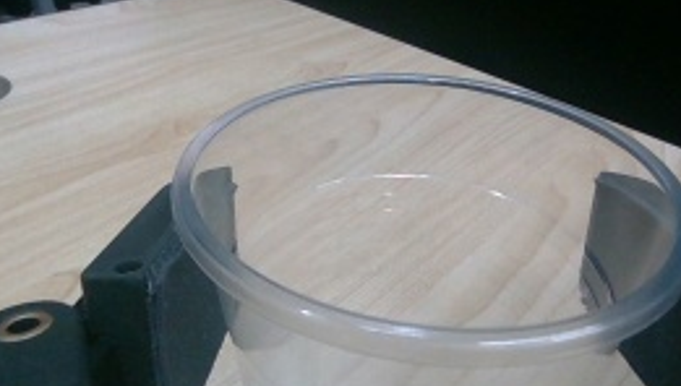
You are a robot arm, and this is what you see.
point x=116, y=97 camera range	30.8 cm.
sensor-to-point x=590, y=176 distance	8.6 cm.
point x=87, y=74 ↔ point x=322, y=123 distance	27.7 cm.
deeper object, point x=322, y=123 vs point x=87, y=74	Point x=87, y=74.
distance point x=116, y=97 to point x=301, y=173	24.1 cm.
sensor-to-point x=567, y=196 distance	9.0 cm.
point x=507, y=144 z distance from camera	9.5 cm.
